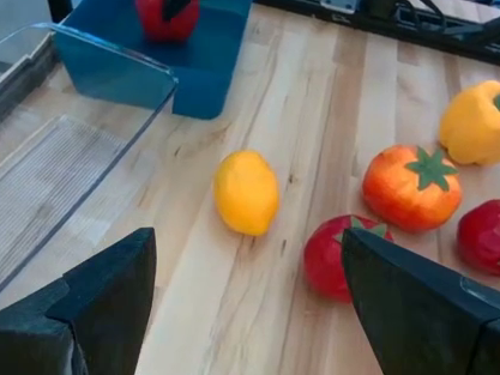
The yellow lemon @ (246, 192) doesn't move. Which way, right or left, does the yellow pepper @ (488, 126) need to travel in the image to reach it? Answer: left
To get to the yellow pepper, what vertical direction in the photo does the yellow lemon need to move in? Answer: up
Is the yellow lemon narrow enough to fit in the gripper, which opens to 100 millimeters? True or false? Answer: true
